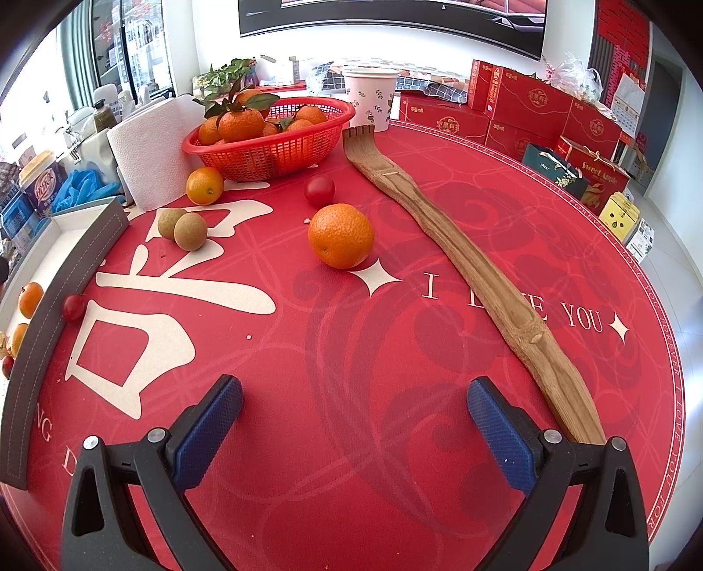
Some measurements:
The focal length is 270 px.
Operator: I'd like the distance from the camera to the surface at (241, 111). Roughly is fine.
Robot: 7 inches
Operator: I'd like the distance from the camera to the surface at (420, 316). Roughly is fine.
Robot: 5 inches
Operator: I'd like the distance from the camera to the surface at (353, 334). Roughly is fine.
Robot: 5 inches
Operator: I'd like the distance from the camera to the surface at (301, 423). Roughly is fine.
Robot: 4 inches
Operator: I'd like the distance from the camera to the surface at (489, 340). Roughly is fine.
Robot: 5 inches
